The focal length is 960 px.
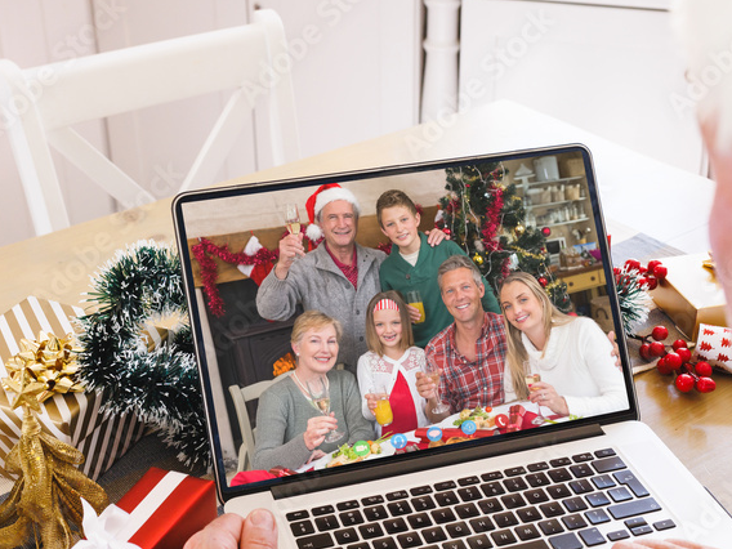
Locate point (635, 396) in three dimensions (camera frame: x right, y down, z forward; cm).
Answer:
(24, 11, 84)

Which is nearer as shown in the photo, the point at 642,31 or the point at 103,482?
the point at 103,482

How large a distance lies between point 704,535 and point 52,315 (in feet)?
2.07

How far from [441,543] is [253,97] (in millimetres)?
1029

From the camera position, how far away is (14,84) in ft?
4.34

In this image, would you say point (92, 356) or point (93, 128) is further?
point (93, 128)

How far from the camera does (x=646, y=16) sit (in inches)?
88.7

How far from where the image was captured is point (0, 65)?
133 cm

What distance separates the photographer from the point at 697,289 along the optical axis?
101cm

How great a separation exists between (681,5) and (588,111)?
2.10 metres

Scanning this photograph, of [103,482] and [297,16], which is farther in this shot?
[297,16]

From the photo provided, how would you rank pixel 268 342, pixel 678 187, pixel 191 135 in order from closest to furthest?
pixel 268 342, pixel 678 187, pixel 191 135

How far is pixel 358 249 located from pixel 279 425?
0.52 feet

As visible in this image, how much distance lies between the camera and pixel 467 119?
4.87ft

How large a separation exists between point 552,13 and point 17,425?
6.05ft

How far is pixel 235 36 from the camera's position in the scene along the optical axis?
152 centimetres

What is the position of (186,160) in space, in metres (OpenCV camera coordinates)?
(-0.52, -0.33, 2.78)

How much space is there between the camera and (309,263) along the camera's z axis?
0.79 metres

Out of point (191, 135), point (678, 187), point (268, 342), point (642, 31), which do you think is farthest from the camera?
point (191, 135)

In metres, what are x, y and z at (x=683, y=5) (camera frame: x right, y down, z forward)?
(0.14, -0.12, 0.41)

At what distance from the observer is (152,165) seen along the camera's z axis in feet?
9.31

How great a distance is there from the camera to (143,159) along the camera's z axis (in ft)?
9.28
